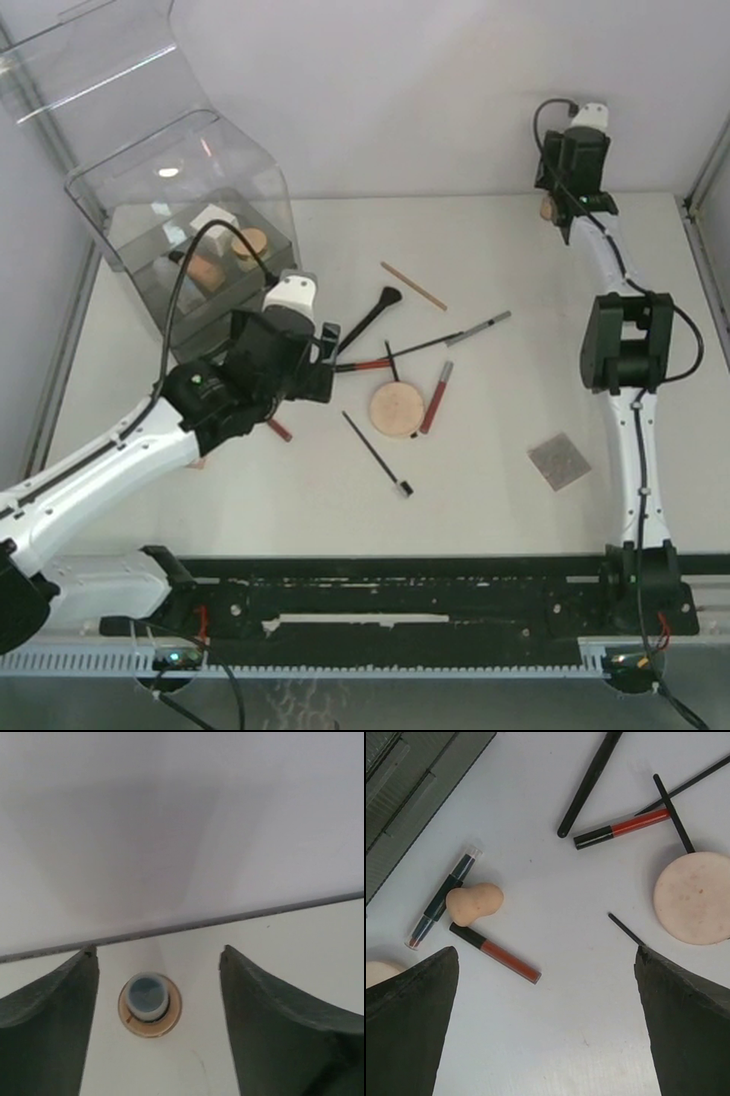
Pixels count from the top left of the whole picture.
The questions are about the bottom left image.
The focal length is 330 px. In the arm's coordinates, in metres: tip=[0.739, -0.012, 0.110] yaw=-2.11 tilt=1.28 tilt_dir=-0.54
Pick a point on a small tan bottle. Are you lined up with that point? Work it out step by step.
Small tan bottle: at (149, 1003)
Where the gripper would land if lowered straight down: (162, 986)
Error right in the image ≈ -0.005 m
Error up in the image ≈ -0.023 m
Image right, in the arm's axes = (cos(yaw), sin(yaw)) = (cos(-2.11), sin(-2.11)) = (-0.513, -0.858)
Image up, in the arm's axes = (-sin(yaw), cos(yaw)) = (0.858, -0.513)
Move = error right × image right + error up × image up = -0.005 × (-0.513, -0.858) + (-0.023) × (0.858, -0.513) = (-0.017, 0.016) m
Target = tip + move = (0.739, -0.012) + (-0.017, 0.016) = (0.722, 0.004) m
Distance to move = √((-0.017)² + 0.016²) = 0.023 m
Lined up (within 0.02 m)? 0.023 ≥ 0.02, so no
